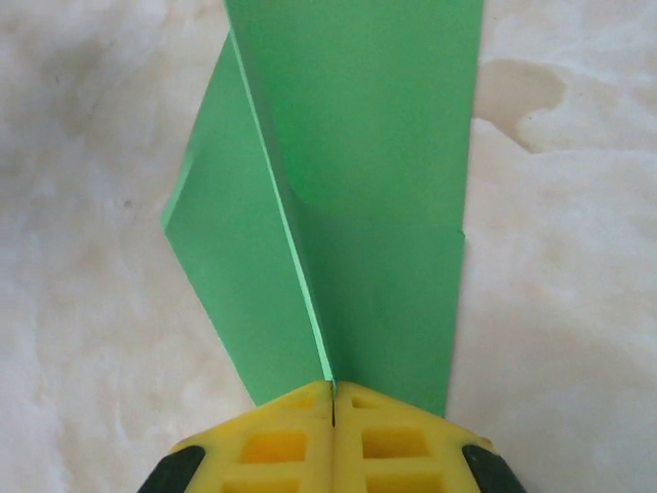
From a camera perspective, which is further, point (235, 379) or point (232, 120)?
point (232, 120)

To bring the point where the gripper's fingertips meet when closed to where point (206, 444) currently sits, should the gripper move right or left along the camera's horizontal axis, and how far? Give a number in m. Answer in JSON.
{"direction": "left", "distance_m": 0.020}

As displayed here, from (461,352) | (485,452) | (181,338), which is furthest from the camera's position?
(181,338)

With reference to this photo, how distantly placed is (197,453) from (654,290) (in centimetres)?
9.9

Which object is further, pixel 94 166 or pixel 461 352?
pixel 94 166

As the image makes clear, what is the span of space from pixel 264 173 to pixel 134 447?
8.7 centimetres

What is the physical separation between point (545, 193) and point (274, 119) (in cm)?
8.7

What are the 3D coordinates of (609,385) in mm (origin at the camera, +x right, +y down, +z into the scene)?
(59, 28, 84)

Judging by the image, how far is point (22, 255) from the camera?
14.9cm

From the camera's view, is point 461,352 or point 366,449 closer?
point 366,449

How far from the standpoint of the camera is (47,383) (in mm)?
124

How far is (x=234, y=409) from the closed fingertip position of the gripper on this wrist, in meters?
0.028

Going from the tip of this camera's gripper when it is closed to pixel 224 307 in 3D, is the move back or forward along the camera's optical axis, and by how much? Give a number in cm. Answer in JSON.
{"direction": "forward", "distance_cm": 2.4}

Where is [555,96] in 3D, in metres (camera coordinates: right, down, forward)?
(0.064, -0.044, 0.112)

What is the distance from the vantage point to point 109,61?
0.180m

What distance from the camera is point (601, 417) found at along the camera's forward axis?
8.3 cm

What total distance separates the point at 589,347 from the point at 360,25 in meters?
0.121

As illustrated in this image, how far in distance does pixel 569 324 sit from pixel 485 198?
3.7cm

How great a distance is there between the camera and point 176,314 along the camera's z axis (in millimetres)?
120

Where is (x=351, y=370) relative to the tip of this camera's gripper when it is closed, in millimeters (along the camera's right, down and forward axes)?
(5, -6, 7)

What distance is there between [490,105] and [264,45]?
87mm

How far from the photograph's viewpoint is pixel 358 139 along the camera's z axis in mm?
124

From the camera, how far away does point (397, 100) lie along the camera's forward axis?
4.90 inches

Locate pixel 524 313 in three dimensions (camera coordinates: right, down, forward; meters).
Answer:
(0.046, 0.015, 0.094)

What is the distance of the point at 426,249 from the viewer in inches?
4.17

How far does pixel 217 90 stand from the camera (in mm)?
152

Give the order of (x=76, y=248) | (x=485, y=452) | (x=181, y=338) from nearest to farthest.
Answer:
(x=485, y=452)
(x=181, y=338)
(x=76, y=248)
